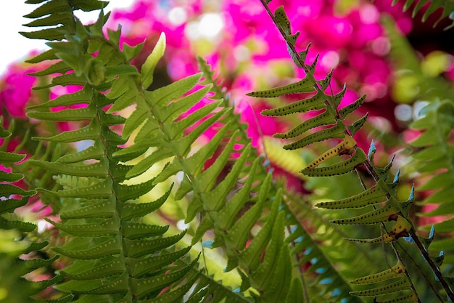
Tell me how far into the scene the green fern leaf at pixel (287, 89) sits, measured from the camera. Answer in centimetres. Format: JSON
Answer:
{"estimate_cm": 38.3}
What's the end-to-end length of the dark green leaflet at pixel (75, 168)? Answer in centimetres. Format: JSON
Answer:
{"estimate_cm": 4.0}
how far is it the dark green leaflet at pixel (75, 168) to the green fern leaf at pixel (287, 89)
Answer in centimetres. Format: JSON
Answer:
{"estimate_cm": 11.5}
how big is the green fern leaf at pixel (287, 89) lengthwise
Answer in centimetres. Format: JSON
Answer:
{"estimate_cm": 3.5}
